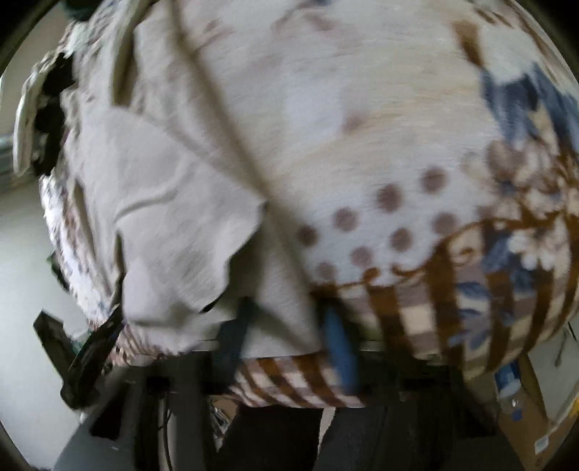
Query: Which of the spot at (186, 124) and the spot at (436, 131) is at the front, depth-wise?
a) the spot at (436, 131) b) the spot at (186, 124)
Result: a
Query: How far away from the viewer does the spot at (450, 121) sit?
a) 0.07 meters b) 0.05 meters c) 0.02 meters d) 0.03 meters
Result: a
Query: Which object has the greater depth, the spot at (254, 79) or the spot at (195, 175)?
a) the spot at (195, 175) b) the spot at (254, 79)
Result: a
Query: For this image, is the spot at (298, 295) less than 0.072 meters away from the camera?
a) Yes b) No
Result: b
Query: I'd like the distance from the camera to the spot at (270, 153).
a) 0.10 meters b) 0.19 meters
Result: a
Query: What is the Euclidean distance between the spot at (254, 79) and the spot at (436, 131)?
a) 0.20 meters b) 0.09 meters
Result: b
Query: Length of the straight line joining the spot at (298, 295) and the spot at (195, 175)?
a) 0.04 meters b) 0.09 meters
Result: b
